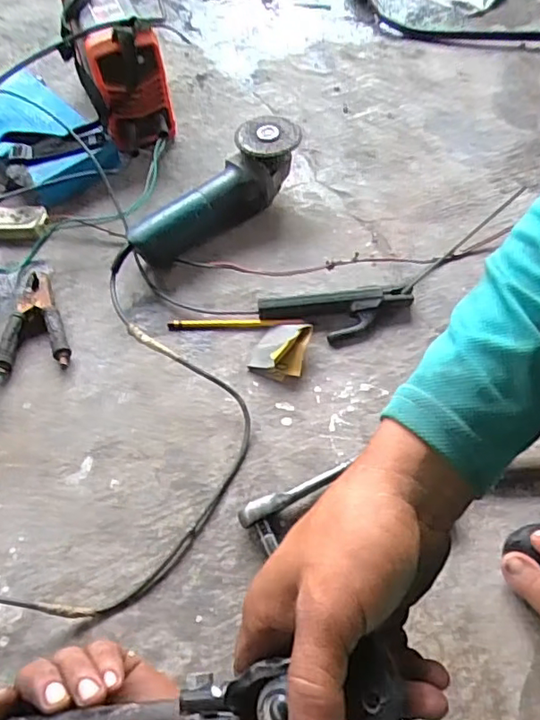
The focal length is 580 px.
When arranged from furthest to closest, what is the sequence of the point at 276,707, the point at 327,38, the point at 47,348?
the point at 327,38
the point at 47,348
the point at 276,707

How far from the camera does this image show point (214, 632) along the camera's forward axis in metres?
0.537

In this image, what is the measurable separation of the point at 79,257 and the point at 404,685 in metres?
0.698

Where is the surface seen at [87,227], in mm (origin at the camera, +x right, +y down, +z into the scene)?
(-258, -187, 820)

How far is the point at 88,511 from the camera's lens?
0.610 m

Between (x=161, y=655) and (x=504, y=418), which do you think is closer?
(x=504, y=418)

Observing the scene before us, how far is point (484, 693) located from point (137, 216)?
2.269ft

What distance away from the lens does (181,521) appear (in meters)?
0.596

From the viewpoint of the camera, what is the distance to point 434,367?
0.280m

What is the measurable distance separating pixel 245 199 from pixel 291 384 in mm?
297

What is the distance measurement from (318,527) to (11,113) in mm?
876

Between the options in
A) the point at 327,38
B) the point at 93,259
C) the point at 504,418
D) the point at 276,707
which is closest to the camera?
the point at 276,707

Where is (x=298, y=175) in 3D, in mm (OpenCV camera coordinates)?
(43, -280, 883)

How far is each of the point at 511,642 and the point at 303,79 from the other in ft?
3.064

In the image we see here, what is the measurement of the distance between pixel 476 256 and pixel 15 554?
0.664 m

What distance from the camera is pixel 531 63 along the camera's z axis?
1.056 meters

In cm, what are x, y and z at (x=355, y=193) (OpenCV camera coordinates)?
(12.8, -24.9, 87.0)

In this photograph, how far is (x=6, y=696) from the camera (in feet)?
1.123

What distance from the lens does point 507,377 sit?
0.897 ft

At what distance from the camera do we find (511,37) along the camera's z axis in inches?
43.37

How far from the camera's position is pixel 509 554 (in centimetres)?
53.9

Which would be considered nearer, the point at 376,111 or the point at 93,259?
the point at 93,259

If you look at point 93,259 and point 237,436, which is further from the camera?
point 93,259
